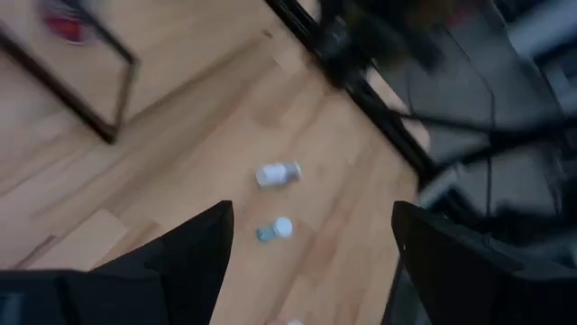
What is the distance between point column 94, row 116 and point column 132, row 260, measured point to point? I need it in mm.

Approx. 353 mm

Which is the more distant of point column 31, row 187 and point column 110, row 149?

Point column 110, row 149

What's the distance from my viewpoint to point column 132, row 260? I need it in mm.

Approx. 63 mm

I'd like to know how much farther point column 170, row 66 is than point column 493, row 271 from where the camera is. I need it in mm.

Approx. 348 mm

Between point column 94, row 116 and point column 538, row 166, what's closest to the camera?

Point column 94, row 116

Determine the distance from point column 170, row 66 to point column 538, row 166. I need it in mm.

Approx. 5378 mm

What distance separates point column 110, row 149 from point column 493, row 271? I need it in mm.

Approx. 412 mm

